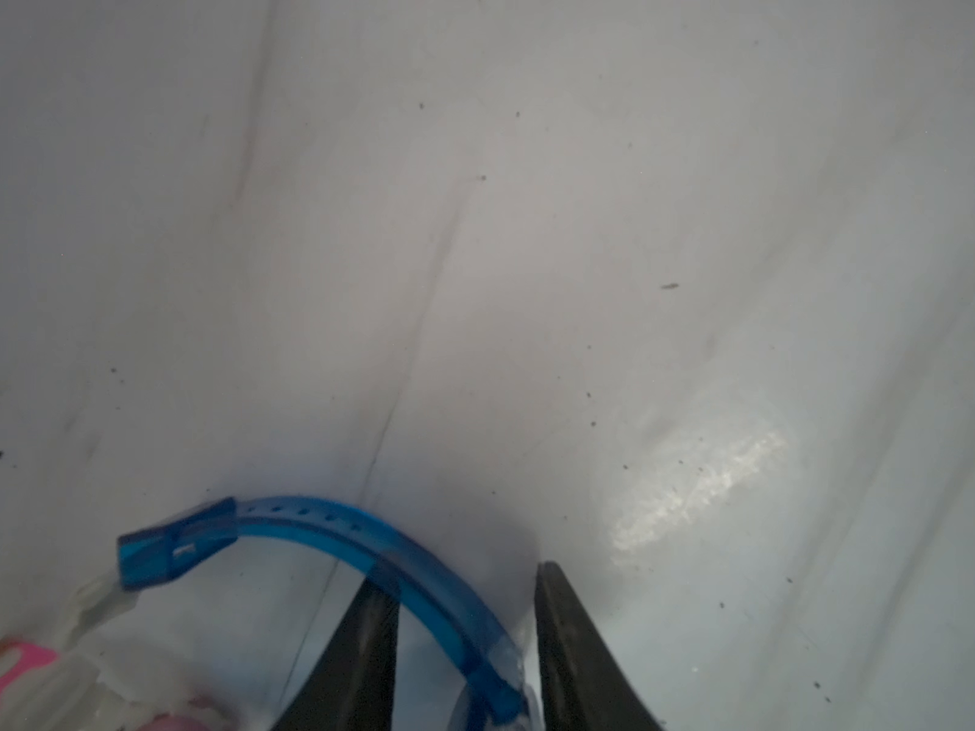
From the camera's spot, on which side of the blue watch at pixel column 306, row 515 should I tell someone to look for the pink-and-white strap at pixel column 2, row 674, right or left? Left
If the image gets a direction arrow showing which way the gripper must move to reach the pink-and-white strap at pixel column 2, row 674, does it point right or left? Left
